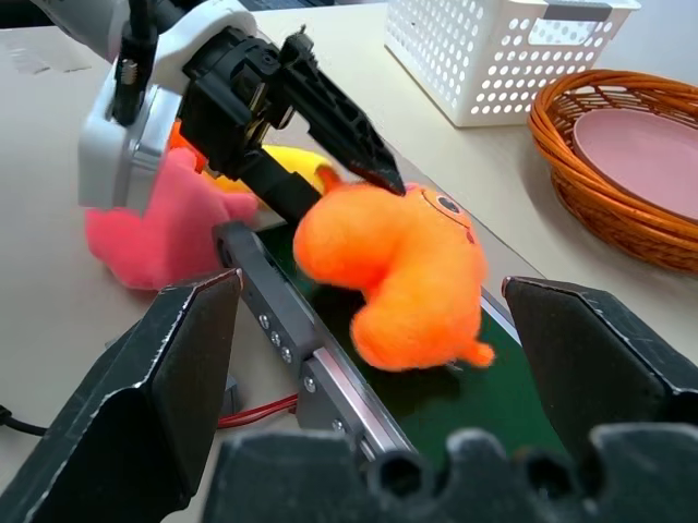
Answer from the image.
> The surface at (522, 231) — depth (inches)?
14.4
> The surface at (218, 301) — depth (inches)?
3.4
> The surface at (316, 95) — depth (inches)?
7.5
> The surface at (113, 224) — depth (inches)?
9.8
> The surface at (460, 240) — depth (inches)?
7.7
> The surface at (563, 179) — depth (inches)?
14.2
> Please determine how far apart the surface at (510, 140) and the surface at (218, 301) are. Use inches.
18.0
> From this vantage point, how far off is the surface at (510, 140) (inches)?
18.5
